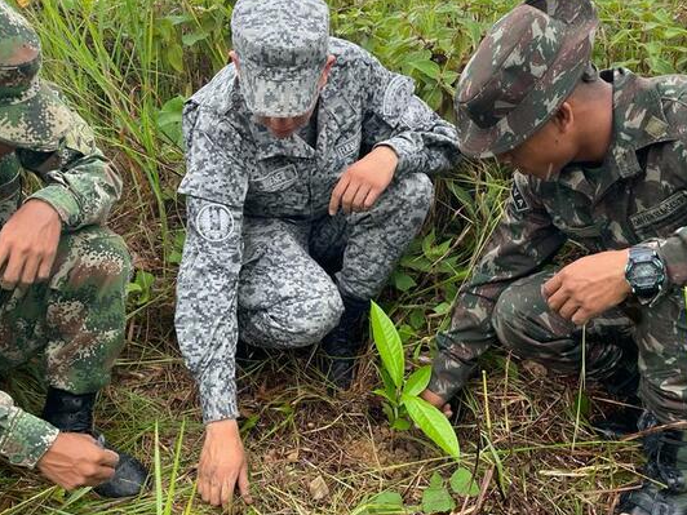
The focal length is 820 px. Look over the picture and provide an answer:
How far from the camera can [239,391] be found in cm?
287

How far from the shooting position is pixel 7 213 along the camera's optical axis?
247cm

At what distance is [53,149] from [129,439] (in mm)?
994

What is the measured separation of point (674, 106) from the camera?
2.09 metres

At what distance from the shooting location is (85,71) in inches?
133

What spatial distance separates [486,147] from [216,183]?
89 centimetres

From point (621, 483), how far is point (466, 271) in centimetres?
87

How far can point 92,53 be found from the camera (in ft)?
11.8

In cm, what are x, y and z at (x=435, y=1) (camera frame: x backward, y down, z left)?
(-348, -106, -38)

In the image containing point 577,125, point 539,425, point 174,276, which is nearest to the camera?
point 577,125

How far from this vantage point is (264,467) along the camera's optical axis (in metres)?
2.51

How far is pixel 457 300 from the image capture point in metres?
2.62

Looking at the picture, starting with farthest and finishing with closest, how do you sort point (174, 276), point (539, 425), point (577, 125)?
point (174, 276)
point (539, 425)
point (577, 125)

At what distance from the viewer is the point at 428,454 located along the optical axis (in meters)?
2.54

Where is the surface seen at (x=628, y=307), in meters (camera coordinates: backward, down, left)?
(-2.21, 0.14, -0.76)

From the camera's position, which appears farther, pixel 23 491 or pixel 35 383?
pixel 35 383

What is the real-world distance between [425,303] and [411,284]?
97mm

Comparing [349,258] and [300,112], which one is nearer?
[300,112]

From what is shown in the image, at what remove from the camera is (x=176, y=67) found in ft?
11.1

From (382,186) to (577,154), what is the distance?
2.11 ft

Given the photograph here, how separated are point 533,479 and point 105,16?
8.48ft

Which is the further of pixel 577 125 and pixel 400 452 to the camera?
pixel 400 452

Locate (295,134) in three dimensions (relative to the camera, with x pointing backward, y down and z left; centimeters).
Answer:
(-265, -39, 16)
